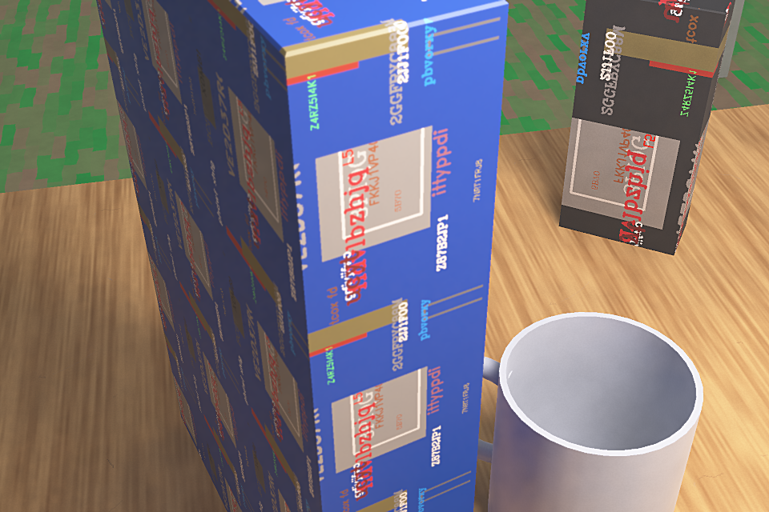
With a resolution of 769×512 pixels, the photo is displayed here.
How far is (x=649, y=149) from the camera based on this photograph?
0.632 meters

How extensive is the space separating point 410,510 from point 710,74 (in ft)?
1.201

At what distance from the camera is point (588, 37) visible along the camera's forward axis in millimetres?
606

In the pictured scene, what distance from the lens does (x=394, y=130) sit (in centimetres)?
24.2

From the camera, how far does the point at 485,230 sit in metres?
0.278

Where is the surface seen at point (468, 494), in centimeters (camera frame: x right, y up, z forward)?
(3.0, -8.5, 35.0)

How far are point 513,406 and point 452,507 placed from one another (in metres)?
0.089

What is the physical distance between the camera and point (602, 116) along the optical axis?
63.3 centimetres

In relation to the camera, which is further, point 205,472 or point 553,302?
point 553,302

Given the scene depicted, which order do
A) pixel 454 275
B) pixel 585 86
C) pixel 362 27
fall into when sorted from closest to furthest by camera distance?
pixel 362 27 < pixel 454 275 < pixel 585 86

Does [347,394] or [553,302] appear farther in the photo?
[553,302]

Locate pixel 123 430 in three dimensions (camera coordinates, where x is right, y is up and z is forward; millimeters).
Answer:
(-146, -98, 553)

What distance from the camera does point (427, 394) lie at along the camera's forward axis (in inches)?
12.08

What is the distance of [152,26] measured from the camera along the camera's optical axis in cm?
32.5

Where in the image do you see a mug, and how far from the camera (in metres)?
[590,406], 0.512 metres

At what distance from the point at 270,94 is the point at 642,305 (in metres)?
0.448

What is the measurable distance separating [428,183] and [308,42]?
2.17 inches

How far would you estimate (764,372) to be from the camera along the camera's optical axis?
1.912 ft
